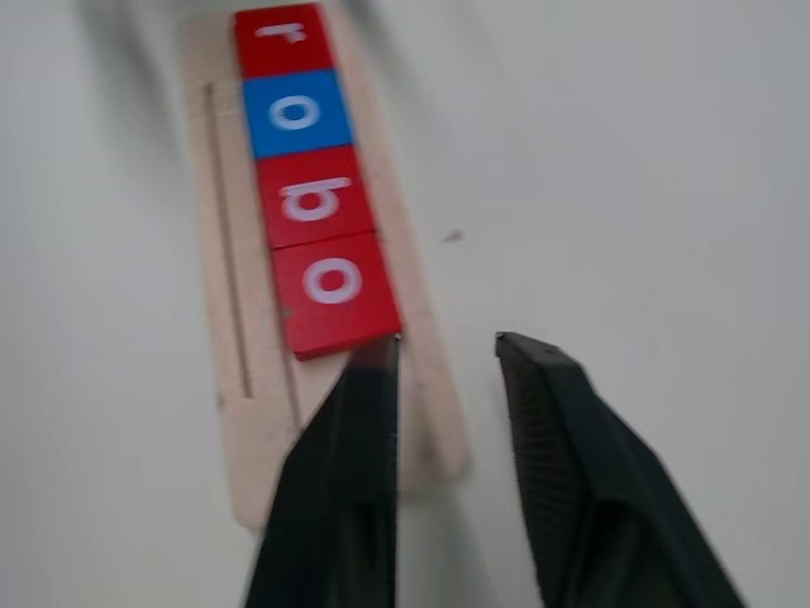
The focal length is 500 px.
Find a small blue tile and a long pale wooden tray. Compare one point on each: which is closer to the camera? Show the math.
Small blue tile: at (296, 113), depth ≈ 15.6 cm
Long pale wooden tray: at (271, 393), depth ≈ 13.1 cm
Depths: 13.1 < 15.6
Closer to the camera: long pale wooden tray
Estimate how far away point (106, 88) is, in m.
0.18
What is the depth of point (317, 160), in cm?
15.0
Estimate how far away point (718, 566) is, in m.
0.06
